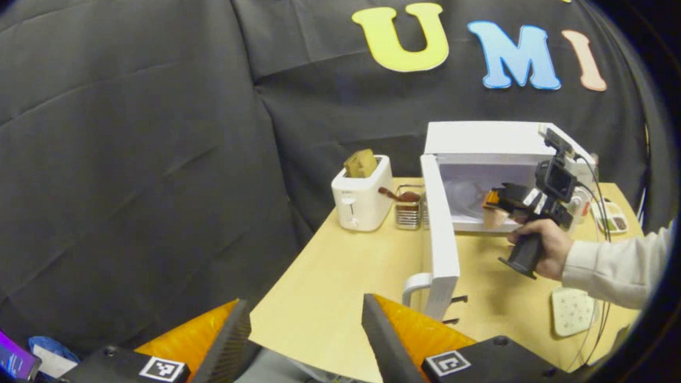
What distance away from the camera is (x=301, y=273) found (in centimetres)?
62.5

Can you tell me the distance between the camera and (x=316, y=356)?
38.5 centimetres

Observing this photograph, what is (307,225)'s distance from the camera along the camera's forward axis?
4.239 feet

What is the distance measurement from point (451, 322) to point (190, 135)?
0.92m

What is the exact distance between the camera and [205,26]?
684 millimetres

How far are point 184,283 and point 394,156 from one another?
97.3cm

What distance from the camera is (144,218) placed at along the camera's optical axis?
0.55 meters

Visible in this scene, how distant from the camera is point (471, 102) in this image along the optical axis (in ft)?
2.78

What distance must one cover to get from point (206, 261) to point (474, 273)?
816mm

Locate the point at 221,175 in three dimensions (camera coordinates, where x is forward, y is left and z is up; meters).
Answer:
(0.821, 0.421, 0.067)

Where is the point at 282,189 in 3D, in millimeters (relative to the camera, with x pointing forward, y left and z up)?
(1132, 267, 10)

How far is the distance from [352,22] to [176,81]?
0.71 meters

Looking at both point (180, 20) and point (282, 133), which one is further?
point (282, 133)

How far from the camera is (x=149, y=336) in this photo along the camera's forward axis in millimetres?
484

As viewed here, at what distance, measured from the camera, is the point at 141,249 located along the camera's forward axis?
1.734 feet

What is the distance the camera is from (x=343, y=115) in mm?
1008

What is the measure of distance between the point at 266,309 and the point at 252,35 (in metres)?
1.22

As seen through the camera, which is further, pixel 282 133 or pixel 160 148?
pixel 282 133

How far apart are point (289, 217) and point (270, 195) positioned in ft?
0.60

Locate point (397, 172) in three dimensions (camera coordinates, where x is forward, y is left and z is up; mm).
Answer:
(1067, -251, 94)

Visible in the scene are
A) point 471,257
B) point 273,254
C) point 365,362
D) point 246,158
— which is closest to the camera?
point 365,362

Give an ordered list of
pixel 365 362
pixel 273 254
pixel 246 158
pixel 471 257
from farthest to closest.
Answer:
pixel 273 254
pixel 246 158
pixel 471 257
pixel 365 362
